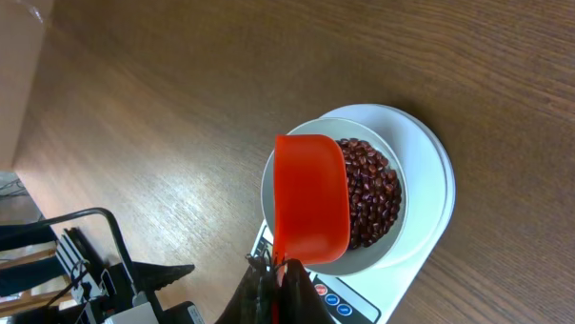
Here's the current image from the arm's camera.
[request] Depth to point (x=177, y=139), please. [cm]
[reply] About 45 cm
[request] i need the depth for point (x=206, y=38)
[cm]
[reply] About 43 cm
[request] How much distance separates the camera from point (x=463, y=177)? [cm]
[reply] About 27 cm
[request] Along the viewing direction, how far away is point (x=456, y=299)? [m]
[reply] About 0.26 m
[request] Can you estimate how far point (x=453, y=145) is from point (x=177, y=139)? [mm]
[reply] About 357 mm
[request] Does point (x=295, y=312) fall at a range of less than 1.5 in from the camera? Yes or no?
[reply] No
